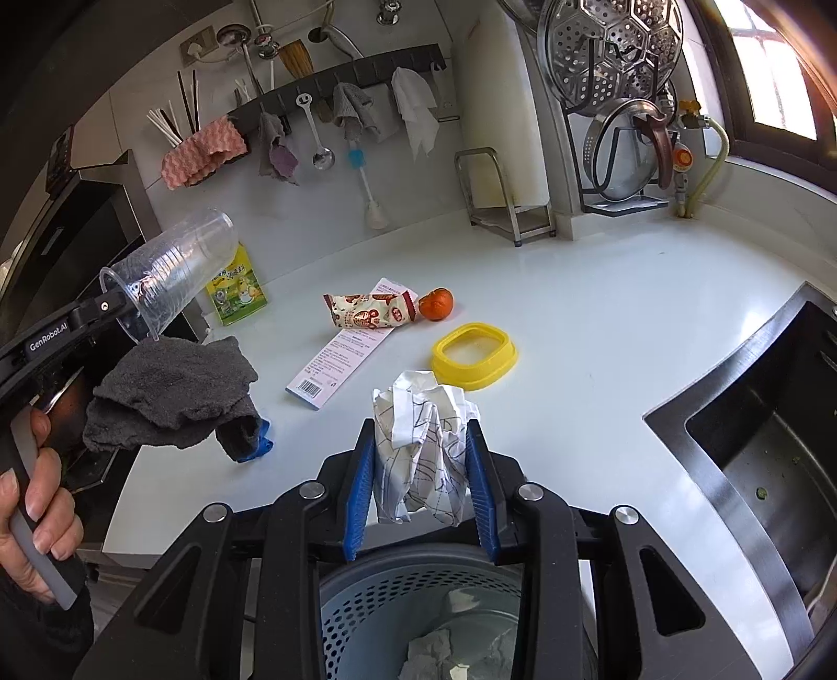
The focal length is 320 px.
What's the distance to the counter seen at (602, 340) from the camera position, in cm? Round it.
26
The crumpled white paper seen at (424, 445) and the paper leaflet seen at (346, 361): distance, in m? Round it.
0.25
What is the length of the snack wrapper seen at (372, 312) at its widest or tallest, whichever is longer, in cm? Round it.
10
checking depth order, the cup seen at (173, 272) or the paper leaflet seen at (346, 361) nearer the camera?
cup
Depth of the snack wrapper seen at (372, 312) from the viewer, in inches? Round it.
14
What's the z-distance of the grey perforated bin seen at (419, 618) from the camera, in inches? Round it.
12
